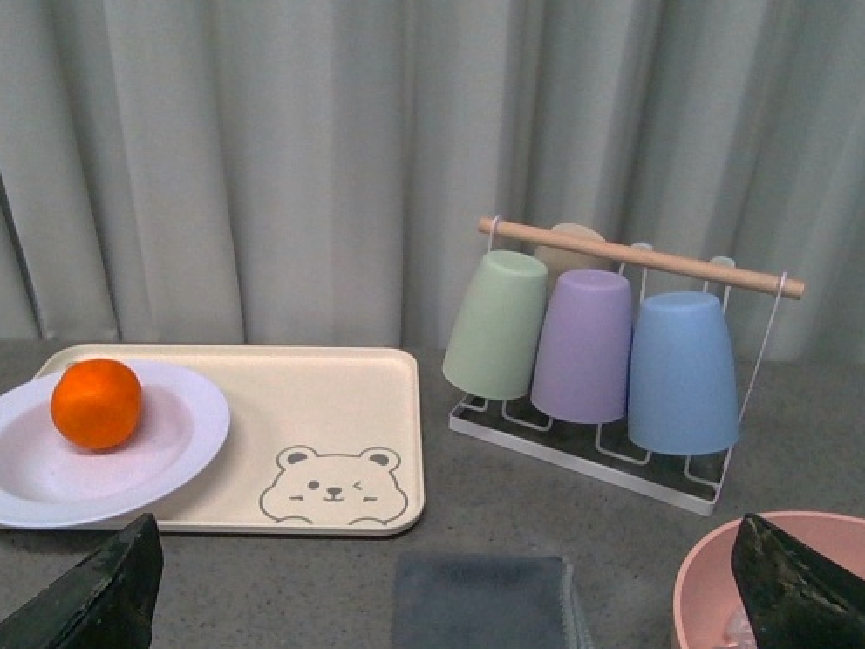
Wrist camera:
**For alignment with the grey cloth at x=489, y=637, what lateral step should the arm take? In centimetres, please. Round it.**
6 cm to the right

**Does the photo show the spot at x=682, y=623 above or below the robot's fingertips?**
below

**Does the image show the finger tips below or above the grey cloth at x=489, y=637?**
above

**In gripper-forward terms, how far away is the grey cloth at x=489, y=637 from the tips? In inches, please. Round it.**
~9 in

